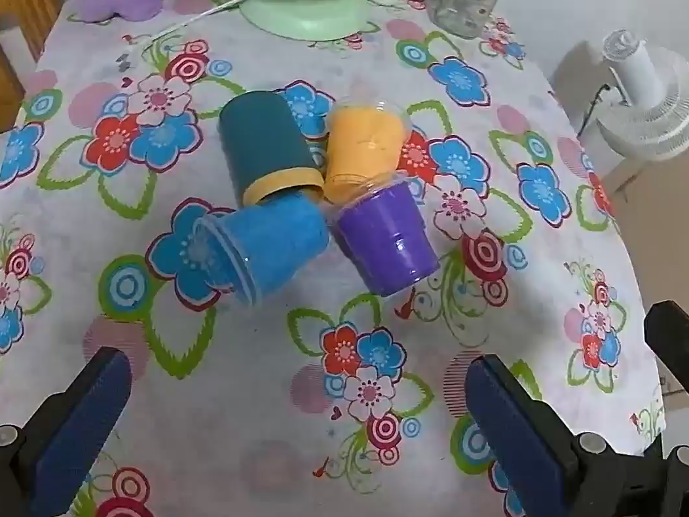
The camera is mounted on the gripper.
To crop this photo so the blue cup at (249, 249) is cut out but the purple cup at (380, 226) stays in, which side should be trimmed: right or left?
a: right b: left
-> b
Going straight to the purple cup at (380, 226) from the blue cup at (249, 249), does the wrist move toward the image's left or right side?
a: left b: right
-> b
